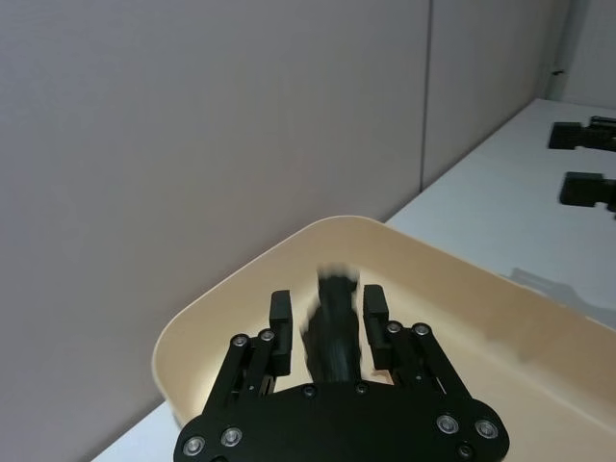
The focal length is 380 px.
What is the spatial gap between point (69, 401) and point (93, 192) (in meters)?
0.17

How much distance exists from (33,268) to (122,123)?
111 millimetres

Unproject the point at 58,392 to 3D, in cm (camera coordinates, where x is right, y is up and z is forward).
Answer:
(-19.2, -12.7, 28.7)

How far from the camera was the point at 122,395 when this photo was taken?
1.090 feet

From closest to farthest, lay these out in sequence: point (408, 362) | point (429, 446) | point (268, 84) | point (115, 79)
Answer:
point (429, 446) → point (408, 362) → point (115, 79) → point (268, 84)

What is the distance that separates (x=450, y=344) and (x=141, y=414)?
0.31 meters

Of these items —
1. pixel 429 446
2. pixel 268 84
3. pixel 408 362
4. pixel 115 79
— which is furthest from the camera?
pixel 268 84

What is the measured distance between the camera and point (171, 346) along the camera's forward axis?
1.004 ft

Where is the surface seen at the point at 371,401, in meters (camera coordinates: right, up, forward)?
(0.020, -0.058, 0.124)

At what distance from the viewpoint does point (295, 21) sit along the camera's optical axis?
33.2 centimetres

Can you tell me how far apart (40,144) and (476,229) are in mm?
558

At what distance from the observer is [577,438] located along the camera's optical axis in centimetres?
30.7

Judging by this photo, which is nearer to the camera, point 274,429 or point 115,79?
point 274,429

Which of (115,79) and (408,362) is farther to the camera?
(115,79)

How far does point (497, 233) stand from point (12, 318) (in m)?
0.59

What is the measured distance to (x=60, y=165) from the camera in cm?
23.6

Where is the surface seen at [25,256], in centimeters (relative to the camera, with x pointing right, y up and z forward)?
(-18.0, -2.0, 23.9)

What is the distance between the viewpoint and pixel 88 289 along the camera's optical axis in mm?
277

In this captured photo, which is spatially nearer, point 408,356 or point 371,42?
point 408,356

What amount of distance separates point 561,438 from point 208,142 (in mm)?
379

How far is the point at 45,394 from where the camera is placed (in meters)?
0.28

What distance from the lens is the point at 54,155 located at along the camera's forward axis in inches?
9.11

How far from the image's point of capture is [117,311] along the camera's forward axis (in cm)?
30.3
